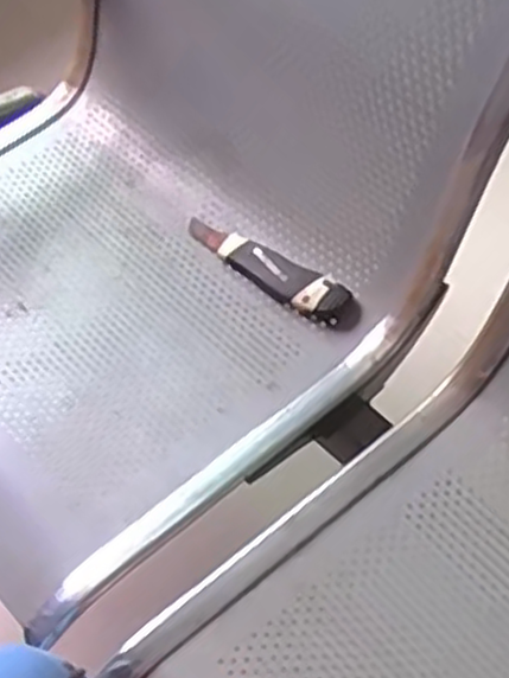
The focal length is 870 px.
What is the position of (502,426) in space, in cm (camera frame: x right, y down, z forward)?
(21.1, 7.7, 76.0)

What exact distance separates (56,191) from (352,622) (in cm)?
57.8

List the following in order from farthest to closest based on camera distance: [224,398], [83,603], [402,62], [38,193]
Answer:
[402,62] → [38,193] → [224,398] → [83,603]

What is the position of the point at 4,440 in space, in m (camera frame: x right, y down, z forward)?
(-0.229, 0.092, 0.771)

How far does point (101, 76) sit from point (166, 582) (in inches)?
24.18

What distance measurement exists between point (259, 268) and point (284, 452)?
0.20 meters

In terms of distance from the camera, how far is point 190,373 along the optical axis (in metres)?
0.82

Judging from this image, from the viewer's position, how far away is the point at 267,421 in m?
0.78

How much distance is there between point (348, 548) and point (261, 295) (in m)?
0.28

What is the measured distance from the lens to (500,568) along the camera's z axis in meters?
0.71

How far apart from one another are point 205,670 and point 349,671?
0.11 m

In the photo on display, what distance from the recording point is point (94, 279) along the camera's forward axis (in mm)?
895

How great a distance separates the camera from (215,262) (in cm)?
89.7

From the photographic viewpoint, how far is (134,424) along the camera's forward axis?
0.78m

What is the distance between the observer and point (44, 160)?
100.5 cm

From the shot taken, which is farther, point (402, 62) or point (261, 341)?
point (402, 62)

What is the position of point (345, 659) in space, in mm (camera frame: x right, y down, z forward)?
(72, 250, 656)

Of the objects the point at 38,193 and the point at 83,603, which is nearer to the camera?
the point at 83,603

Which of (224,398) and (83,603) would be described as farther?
(224,398)

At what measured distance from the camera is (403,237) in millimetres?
793

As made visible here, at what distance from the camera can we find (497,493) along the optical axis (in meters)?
0.73

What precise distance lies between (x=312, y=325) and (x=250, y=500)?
7.30 inches

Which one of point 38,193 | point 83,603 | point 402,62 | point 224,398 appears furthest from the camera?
point 402,62
